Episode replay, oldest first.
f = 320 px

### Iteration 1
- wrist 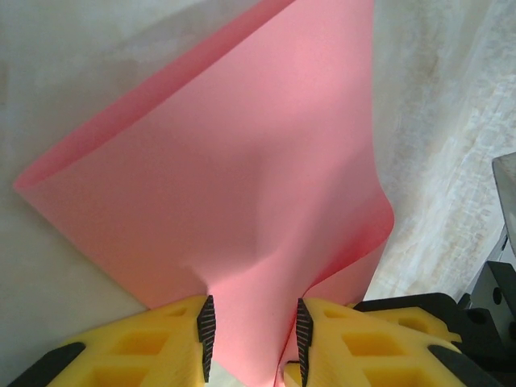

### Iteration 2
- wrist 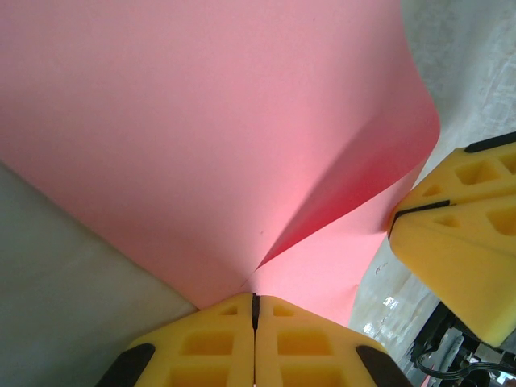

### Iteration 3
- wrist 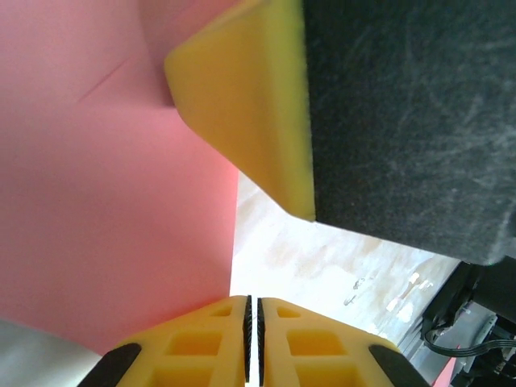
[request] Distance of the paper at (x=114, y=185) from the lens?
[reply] That's 2.8 inches.
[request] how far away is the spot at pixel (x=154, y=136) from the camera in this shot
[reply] That's 2.9 inches.
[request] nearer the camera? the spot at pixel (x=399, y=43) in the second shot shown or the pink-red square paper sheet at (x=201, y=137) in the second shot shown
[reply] The pink-red square paper sheet at (x=201, y=137) in the second shot shown is closer to the camera.
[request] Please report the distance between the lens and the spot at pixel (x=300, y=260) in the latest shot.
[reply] 5.2 inches or so.
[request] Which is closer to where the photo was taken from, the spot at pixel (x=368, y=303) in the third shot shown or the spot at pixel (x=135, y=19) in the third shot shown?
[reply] It looks like the spot at pixel (x=135, y=19) in the third shot shown is nearer.
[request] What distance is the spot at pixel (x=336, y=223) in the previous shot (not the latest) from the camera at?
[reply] Approximately 4.4 inches.
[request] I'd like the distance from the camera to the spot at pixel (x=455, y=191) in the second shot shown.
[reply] The spot at pixel (x=455, y=191) in the second shot shown sits about 3.8 inches away.
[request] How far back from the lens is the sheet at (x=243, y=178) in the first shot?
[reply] The camera is 3.4 inches from the sheet at (x=243, y=178) in the first shot.
